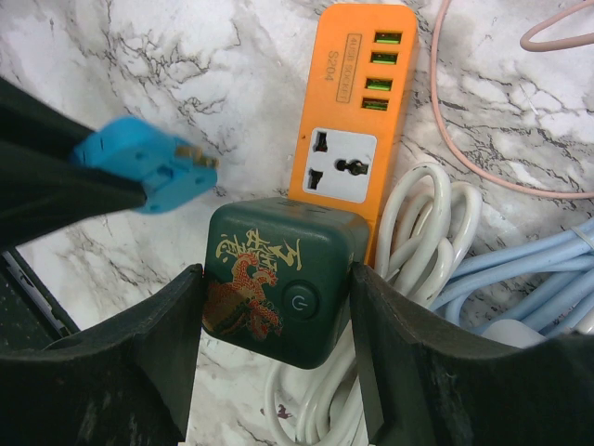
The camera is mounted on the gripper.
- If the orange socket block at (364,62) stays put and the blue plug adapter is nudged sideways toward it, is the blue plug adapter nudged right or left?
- right
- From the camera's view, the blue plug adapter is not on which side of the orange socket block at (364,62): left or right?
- right
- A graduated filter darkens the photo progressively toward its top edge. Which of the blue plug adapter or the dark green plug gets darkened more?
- the blue plug adapter
